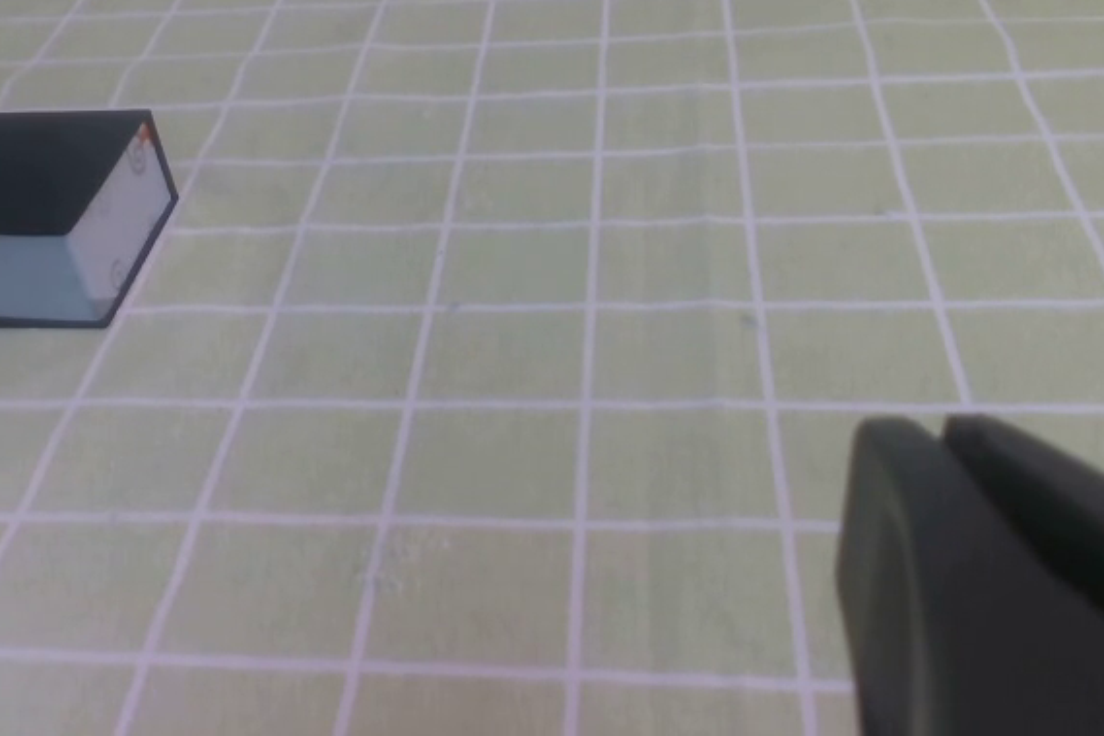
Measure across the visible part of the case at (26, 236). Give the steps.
Physical size ≈ 7.6 cm
Endpoints: (26, 113), (26, 327)
Apparent size = 327 - 113 = 214 px
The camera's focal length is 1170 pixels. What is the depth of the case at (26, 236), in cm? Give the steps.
Depth = focal length × physical size / apparent size = 1170 × 7.6 / 214 = 41.6 cm
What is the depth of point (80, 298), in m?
0.369
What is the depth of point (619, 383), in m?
0.339
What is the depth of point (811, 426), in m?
0.320
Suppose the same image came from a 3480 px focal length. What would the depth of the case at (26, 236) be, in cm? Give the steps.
Depth = focal length × physical size / apparent size = 3480 × 7.6 / 214 = 123.6 cm
